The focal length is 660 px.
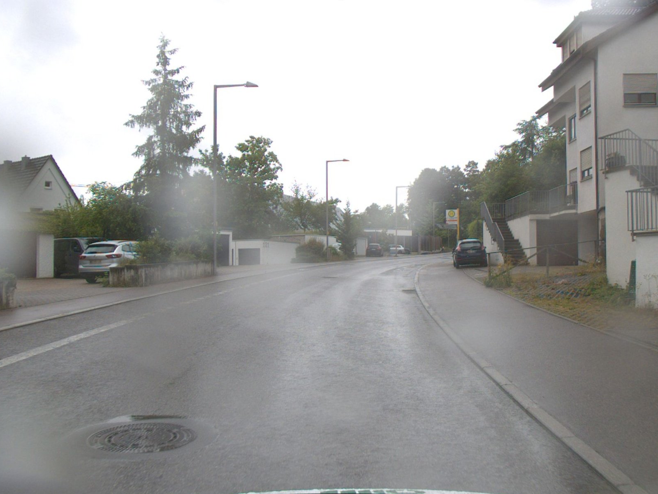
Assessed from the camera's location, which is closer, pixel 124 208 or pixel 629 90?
pixel 629 90

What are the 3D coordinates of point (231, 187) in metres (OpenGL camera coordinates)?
(-9.36, 5.44, -64.06)

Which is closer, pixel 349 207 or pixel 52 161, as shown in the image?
pixel 52 161

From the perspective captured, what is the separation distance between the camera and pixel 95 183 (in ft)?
110

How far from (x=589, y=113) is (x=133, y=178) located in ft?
68.5

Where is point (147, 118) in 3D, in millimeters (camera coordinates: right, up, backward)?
(-8580, 5774, -31461)

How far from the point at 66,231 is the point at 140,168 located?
9074mm

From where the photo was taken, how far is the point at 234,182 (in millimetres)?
65972

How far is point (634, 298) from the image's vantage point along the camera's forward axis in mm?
15188

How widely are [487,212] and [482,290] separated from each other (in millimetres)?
17622

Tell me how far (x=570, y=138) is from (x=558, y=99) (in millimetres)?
3676

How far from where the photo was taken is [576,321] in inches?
488

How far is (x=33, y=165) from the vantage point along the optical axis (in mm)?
54974

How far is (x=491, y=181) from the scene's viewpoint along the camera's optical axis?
143ft

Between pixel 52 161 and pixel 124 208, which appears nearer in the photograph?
pixel 124 208

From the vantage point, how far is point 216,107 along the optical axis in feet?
98.6

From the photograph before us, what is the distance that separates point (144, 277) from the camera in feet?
72.1

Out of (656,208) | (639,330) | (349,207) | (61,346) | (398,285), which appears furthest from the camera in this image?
(349,207)

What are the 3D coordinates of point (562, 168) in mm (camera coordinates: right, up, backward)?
(15151, 4865, -42814)

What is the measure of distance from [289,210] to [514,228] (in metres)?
39.7

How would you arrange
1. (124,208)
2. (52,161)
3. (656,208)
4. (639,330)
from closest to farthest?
1. (639,330)
2. (656,208)
3. (124,208)
4. (52,161)

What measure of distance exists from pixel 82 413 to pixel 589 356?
6.28 m

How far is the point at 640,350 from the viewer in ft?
29.4
